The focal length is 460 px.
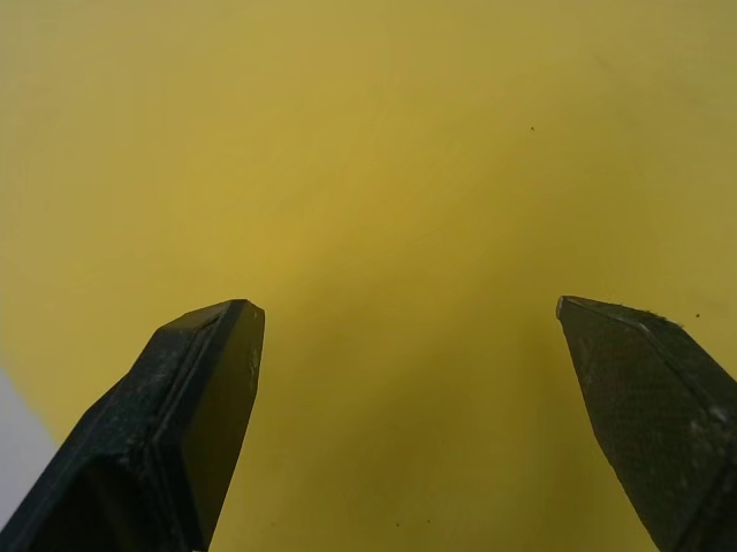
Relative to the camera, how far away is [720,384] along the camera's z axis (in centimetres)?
6.2

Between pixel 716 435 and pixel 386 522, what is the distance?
0.188 ft

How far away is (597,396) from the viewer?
0.086 metres

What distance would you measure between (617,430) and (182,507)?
0.072 metres

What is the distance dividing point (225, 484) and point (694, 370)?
2.89 inches

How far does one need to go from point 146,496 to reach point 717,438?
0.074 meters

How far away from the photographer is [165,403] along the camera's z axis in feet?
0.200

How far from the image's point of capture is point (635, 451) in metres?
0.075

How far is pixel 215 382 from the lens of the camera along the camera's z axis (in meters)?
0.069

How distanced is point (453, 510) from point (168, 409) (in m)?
0.059

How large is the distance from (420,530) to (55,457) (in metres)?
0.065

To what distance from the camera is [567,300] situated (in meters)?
0.096

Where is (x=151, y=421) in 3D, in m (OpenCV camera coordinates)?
(-0.027, 0.019, 0.058)

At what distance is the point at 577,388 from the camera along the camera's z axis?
89 millimetres

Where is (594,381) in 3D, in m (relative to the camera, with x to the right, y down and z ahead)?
(0.045, 0.020, 0.087)

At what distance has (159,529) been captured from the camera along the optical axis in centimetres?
6.0

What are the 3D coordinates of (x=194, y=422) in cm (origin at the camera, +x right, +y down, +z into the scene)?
(-2.3, 2.0, 6.2)

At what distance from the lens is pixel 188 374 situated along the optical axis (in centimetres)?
6.5
